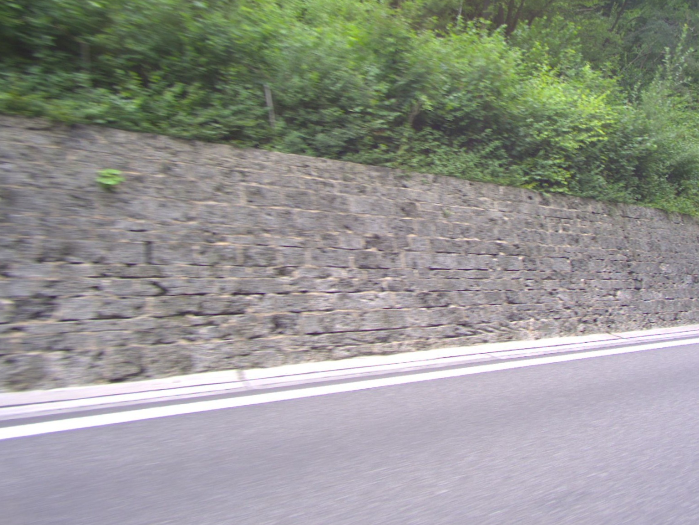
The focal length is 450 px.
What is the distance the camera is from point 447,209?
27.2 feet

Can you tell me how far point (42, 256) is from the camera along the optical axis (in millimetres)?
5463

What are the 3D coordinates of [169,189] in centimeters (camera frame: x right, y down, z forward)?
(-239, -94, 621)

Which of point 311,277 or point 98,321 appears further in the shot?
point 311,277

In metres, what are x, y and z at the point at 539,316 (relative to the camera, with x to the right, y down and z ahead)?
(3.81, 1.03, 8.69)

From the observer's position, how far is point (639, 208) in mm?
11209

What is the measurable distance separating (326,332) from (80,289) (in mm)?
3122

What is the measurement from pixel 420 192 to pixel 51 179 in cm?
540

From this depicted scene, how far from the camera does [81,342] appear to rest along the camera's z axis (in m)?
5.41

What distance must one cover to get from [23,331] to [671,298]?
13.3 metres

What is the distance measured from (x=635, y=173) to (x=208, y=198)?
37.5 feet

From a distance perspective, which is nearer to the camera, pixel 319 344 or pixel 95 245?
pixel 95 245

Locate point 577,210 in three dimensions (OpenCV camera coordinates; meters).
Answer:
(5.33, -1.16, 10.06)

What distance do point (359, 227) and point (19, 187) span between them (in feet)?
14.4

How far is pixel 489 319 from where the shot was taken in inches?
320

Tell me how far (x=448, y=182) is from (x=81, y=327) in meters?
6.22

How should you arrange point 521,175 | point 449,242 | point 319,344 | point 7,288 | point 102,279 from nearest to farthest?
point 7,288, point 102,279, point 319,344, point 449,242, point 521,175

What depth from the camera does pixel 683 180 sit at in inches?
487

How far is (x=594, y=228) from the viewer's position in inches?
401

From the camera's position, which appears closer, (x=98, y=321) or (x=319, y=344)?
(x=98, y=321)

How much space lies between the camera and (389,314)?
7.15m

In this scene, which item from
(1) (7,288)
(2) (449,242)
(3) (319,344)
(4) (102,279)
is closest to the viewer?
(1) (7,288)

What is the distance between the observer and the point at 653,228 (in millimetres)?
11339
